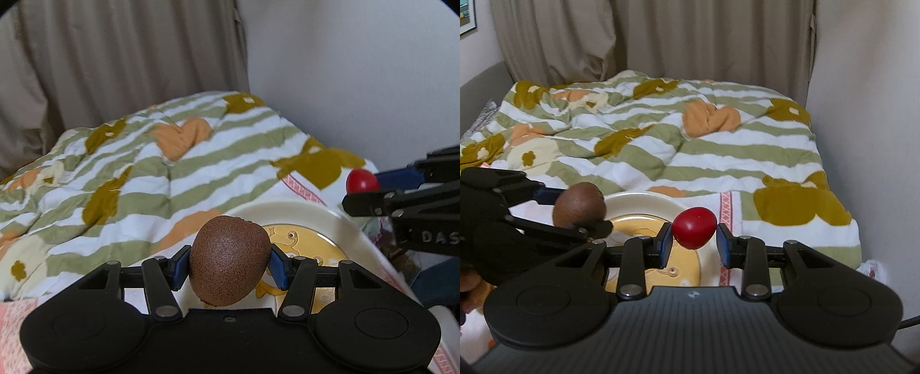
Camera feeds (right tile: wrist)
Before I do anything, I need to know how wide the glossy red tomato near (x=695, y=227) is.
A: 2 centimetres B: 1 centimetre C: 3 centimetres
C
